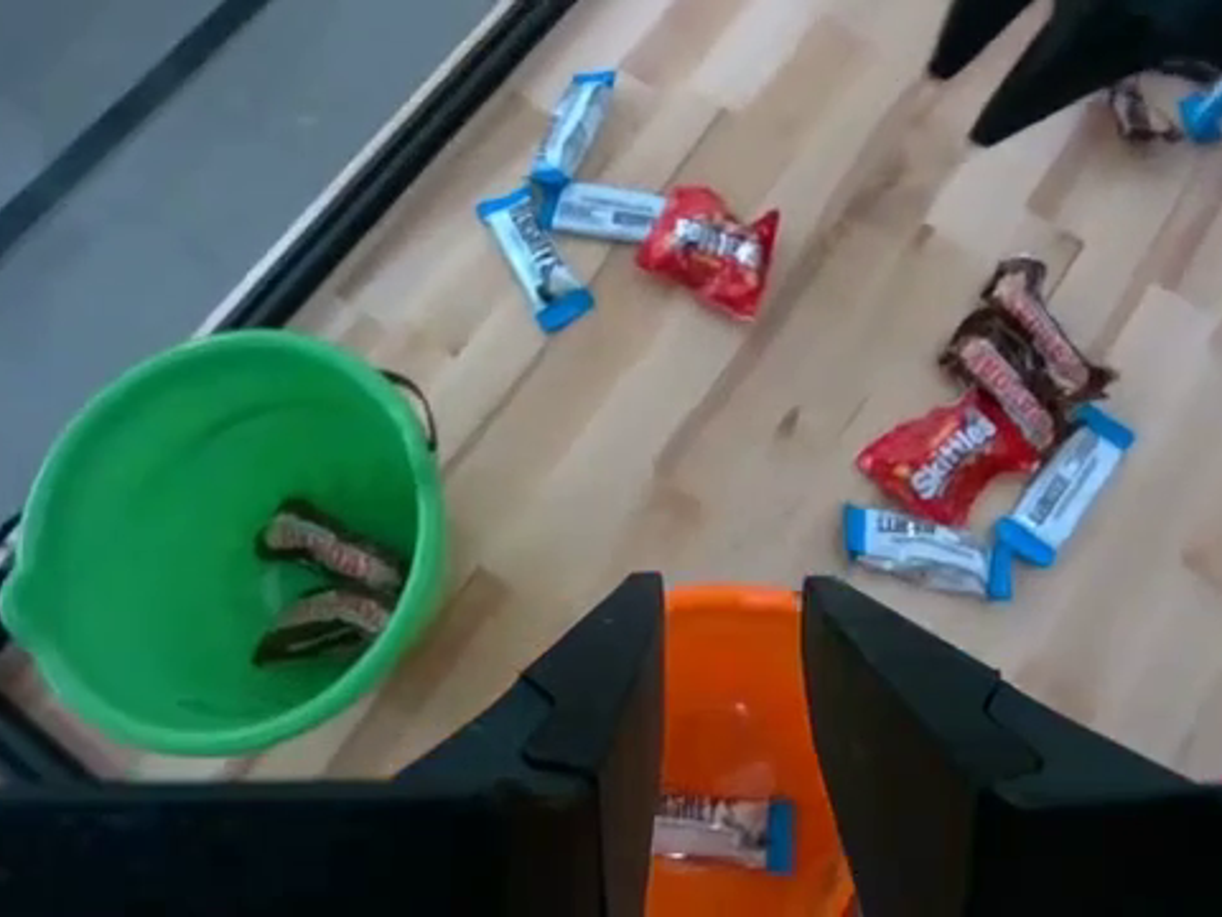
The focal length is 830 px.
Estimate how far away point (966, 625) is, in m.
0.435
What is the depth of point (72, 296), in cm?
143.4
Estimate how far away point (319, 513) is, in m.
0.431
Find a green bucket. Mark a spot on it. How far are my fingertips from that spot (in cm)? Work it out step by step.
Where the fingertips would meet: at (737, 611), depth ≈ 11.0 cm
Green bucket: at (255, 419), depth ≈ 38.4 cm
Ahead = object depth - fingertip depth = 38.4 - 11.0 = 27.4 cm
Right of the fingertips ≈ -19.9 cm
Down from the fingertips ≈ -4.1 cm
Straight-line distance = √(ahead² + right² + down²) = √(27.4² + (-19.9)² + (-4.1)²) = 34.1 cm
